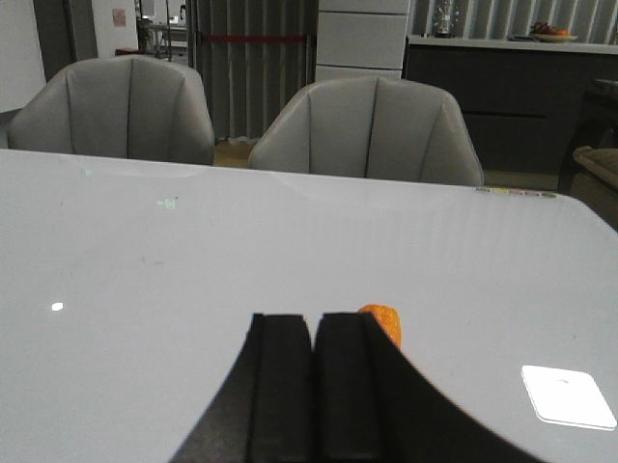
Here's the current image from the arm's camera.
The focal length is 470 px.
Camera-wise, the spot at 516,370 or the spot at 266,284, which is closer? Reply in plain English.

The closer one is the spot at 516,370.

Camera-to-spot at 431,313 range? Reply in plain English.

I'd estimate 48.9 centimeters.

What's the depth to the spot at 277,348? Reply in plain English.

Roughly 10.2 centimeters from the viewpoint.

